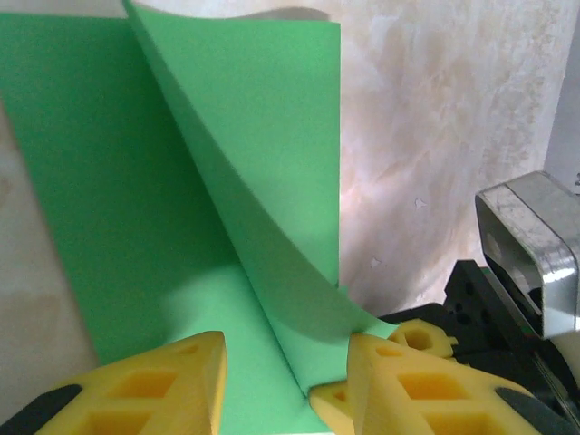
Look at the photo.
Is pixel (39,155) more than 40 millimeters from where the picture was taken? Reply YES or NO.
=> YES
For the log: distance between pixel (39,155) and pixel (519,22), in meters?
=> A string stretched from pixel (39,155) to pixel (519,22) would measure 0.346 meters.
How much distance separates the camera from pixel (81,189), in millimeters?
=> The distance between the lens and pixel (81,189) is 75 millimeters.
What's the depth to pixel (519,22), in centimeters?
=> Pixel (519,22) appears at a camera distance of 27.9 centimeters.
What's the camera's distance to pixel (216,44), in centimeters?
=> From where the picture was taken, pixel (216,44) is about 9.0 centimeters away.
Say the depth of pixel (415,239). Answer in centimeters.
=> In this image, the depth of pixel (415,239) is roughly 21.7 centimeters.
